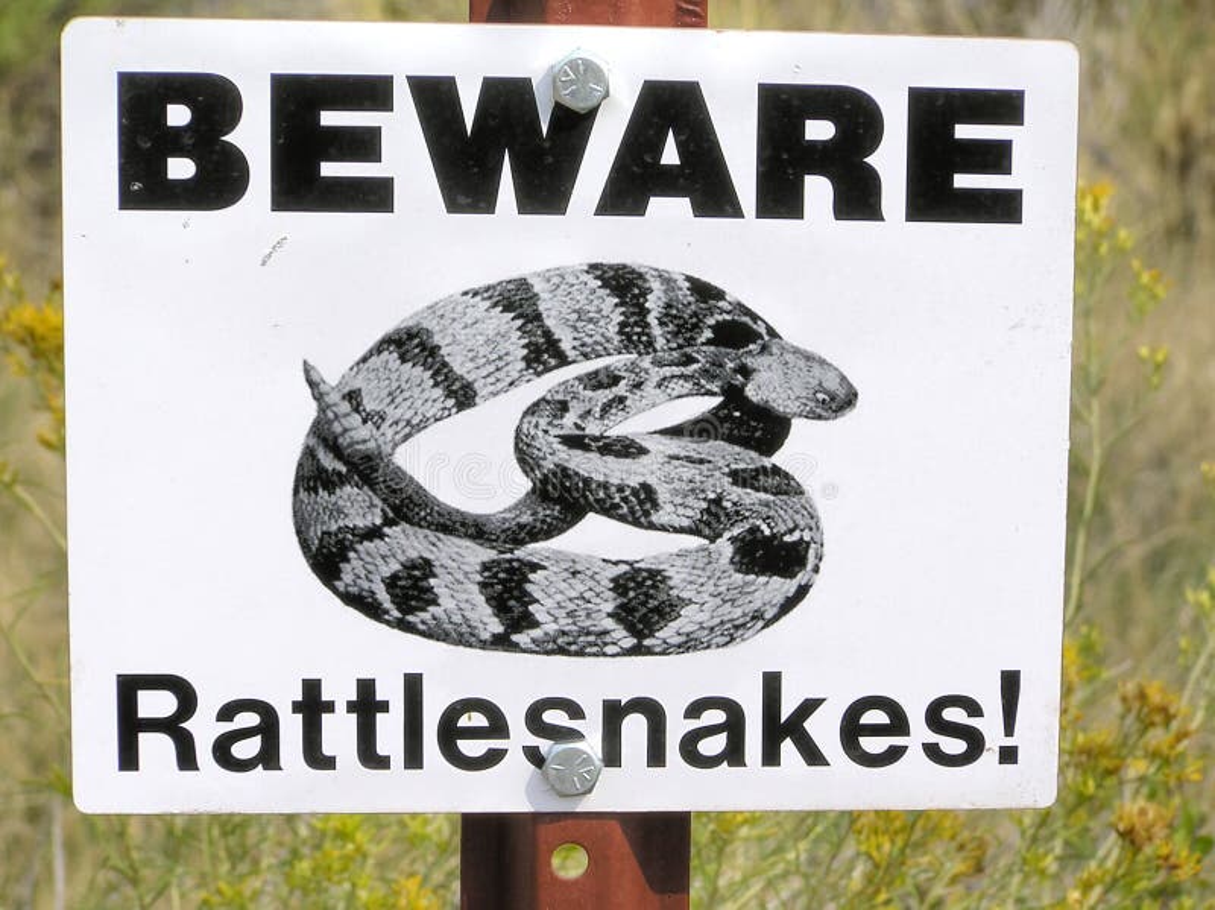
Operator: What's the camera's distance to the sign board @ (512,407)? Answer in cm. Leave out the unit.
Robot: 73.3
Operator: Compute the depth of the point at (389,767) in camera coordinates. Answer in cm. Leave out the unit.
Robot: 73.4
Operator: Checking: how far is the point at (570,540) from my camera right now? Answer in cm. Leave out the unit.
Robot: 73.3
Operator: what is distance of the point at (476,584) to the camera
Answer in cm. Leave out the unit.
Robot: 73.7
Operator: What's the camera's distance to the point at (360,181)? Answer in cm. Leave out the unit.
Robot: 72.2
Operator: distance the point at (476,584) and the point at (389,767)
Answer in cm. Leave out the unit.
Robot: 6.1
